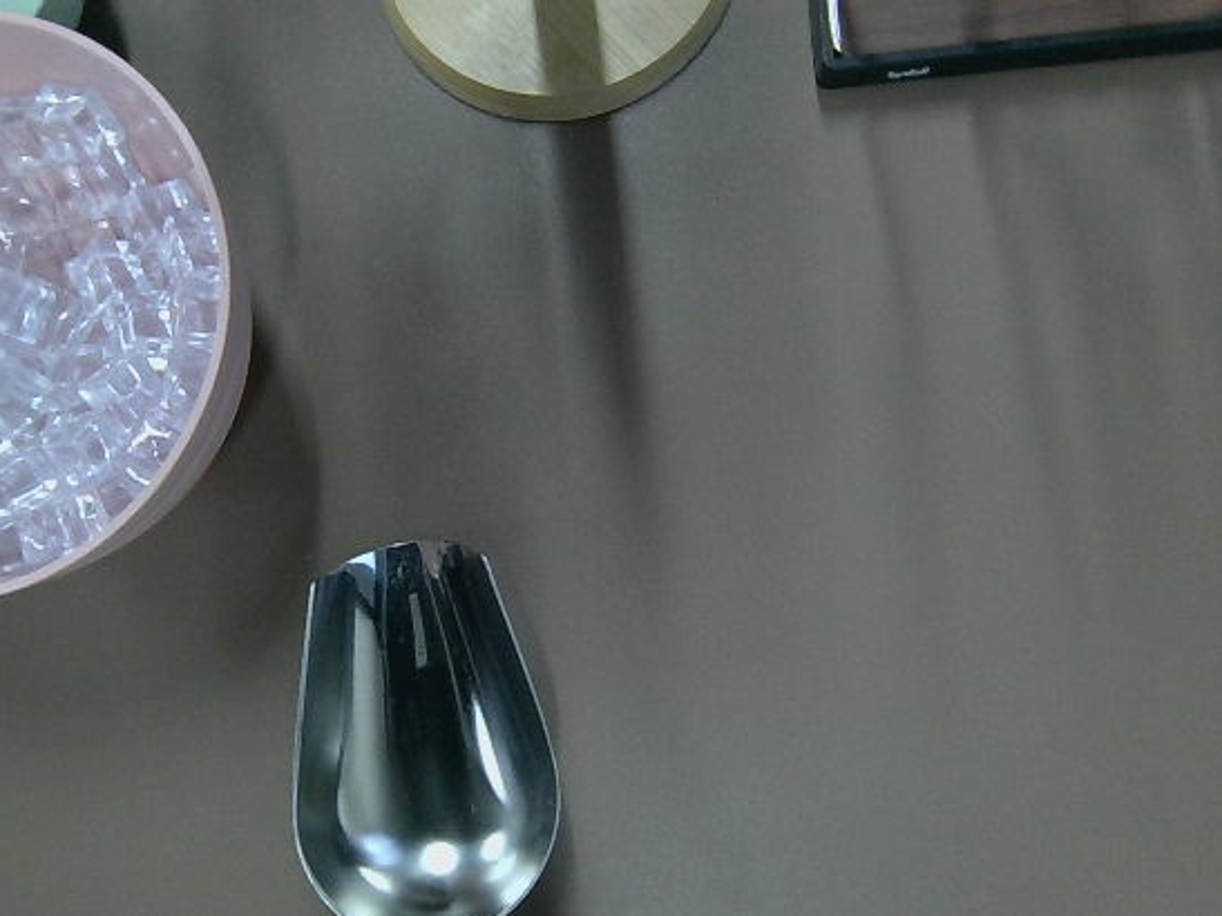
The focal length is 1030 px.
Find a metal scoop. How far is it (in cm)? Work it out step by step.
Pixel: (427, 780)
Opposite edges: (293, 807), (557, 807)
Span in the image = 557 − 293 = 264 px
Physical span ≈ 9.6 cm
Distance = focal length × physical span / span in the image = 1030 × 9.6 / 264 = 37.5 cm
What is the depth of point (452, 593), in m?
0.399
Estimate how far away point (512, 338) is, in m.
0.417
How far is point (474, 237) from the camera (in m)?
0.422
